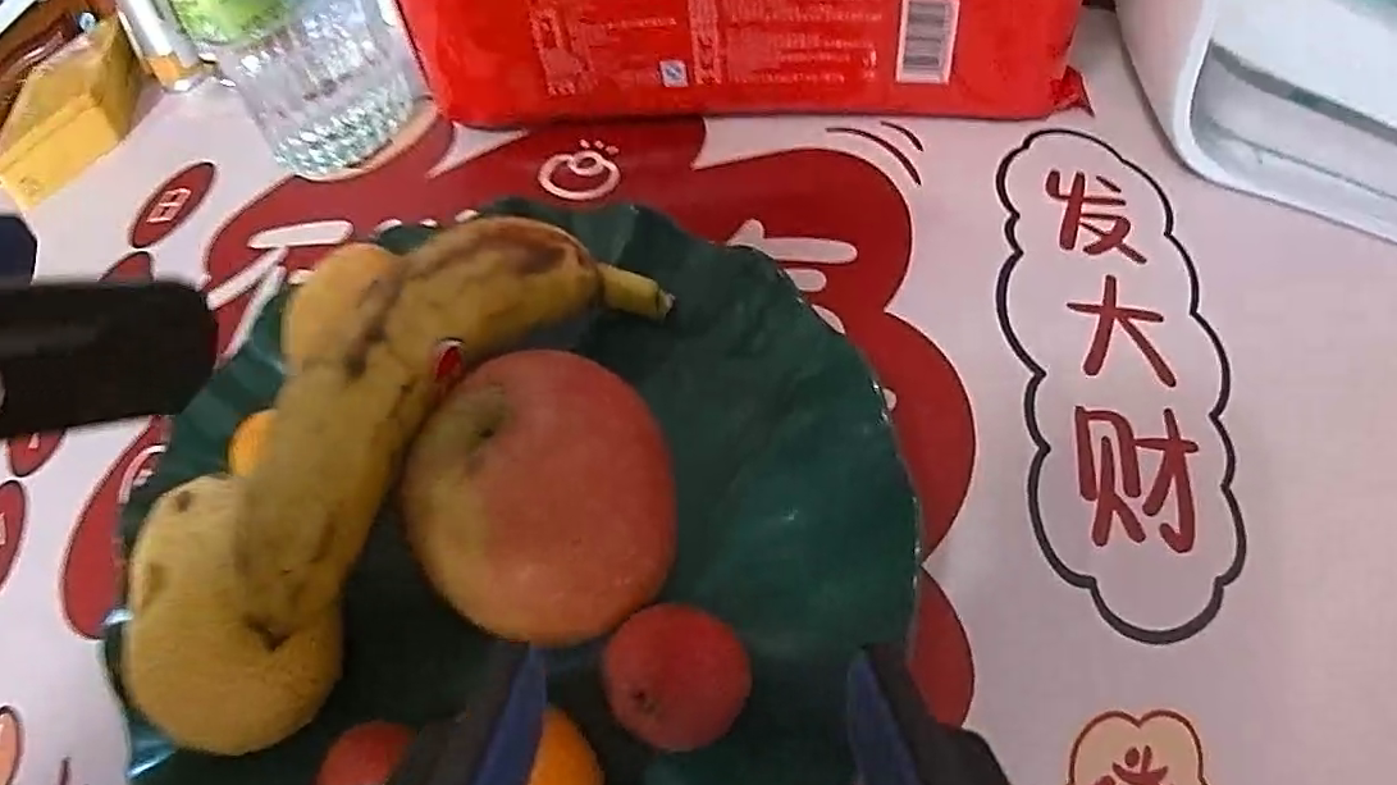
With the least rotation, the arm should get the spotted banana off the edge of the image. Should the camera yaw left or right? right
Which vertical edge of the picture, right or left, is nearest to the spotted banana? left
